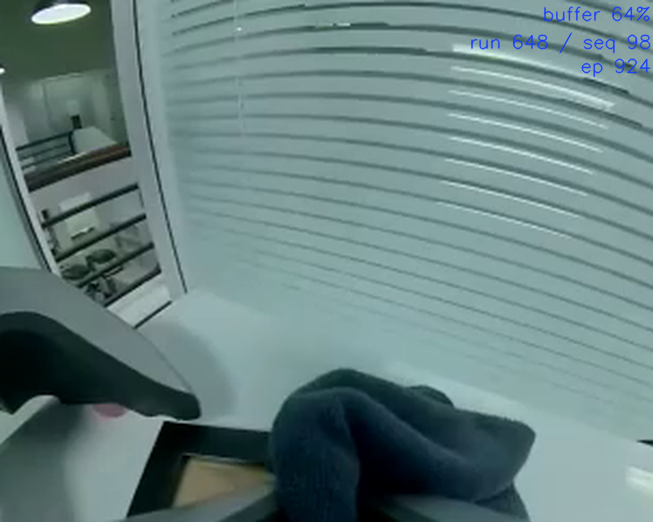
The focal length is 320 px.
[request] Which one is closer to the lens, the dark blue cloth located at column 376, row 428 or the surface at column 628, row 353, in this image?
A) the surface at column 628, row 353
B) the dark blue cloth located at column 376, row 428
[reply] B) the dark blue cloth located at column 376, row 428
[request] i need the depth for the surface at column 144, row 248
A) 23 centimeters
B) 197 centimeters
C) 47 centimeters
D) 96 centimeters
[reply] B) 197 centimeters
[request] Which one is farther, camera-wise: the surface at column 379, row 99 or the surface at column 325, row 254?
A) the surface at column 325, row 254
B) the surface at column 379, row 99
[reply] A) the surface at column 325, row 254
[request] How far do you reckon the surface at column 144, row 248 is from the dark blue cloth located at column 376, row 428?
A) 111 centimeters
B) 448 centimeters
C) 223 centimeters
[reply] C) 223 centimeters
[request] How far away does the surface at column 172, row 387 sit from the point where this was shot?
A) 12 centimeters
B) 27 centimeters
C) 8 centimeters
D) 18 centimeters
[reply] A) 12 centimeters
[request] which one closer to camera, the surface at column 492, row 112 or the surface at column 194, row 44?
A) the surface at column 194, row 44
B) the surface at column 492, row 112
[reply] B) the surface at column 492, row 112
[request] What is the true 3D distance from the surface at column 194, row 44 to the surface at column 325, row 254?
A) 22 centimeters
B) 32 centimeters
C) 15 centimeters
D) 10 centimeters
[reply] B) 32 centimeters
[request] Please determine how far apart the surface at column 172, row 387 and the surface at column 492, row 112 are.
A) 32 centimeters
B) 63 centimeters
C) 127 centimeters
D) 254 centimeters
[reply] A) 32 centimeters
